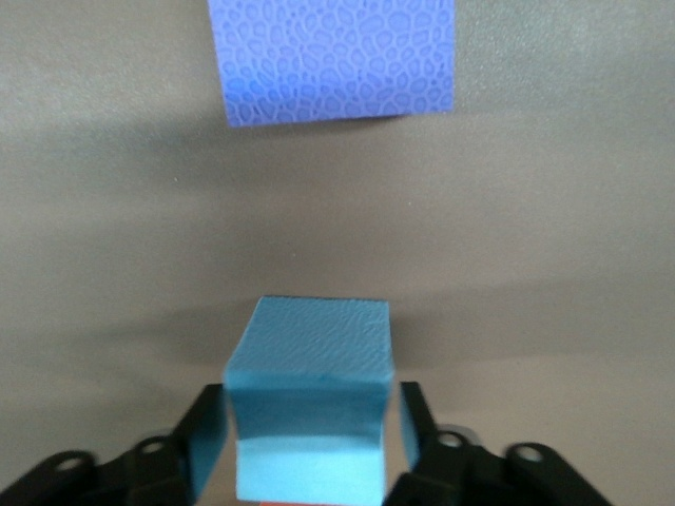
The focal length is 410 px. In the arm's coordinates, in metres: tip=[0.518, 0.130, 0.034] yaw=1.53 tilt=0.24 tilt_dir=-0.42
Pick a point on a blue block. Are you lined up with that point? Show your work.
Blue block: at (307, 407)
Where the gripper would land: (313, 403)
Gap right in the image ≈ 0.001 m
Gap up in the image ≈ 0.016 m
Image right, in the arm's axes = (cos(yaw), sin(yaw)) = (cos(1.53), sin(1.53)) = (0.041, 0.999)
Image up, in the arm's axes = (-sin(yaw), cos(yaw)) = (-0.999, 0.041)
Move = gap right × image right + gap up × image up = 0.001 × (0.041, 0.999) + 0.016 × (-0.999, 0.041) = (-0.016, 0.002) m
Goal = tip + move = (0.518, 0.130) + (-0.016, 0.002) = (0.502, 0.132) m
Distance to move = √((-0.016)² + 0.002²) = 0.016 m
Lined up (within 0.02 m)? 0.016 < 0.02, so yes
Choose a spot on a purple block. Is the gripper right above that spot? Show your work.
Purple block: at (332, 58)
Where the gripper would land: (313, 403)
Gap right in the image ≈ 0.012 m
Gap up in the image ≈ 0.123 m
Image right, in the arm's axes = (cos(yaw), sin(yaw)) = (cos(1.53), sin(1.53)) = (0.041, 0.999)
Image up, in the arm's axes = (-sin(yaw), cos(yaw)) = (-0.999, 0.041)
Move = gap right × image right + gap up × image up = 0.012 × (0.041, 0.999) + 0.123 × (-0.999, 0.041) = (-0.122, 0.017) m
Goal = tip + move = (0.518, 0.130) + (-0.122, 0.017) = (0.396, 0.147) m
Distance to move = √((-0.122)² + 0.017²) = 0.123 m
Lined up (within 0.02 m)? 0.123 ≥ 0.02, so no
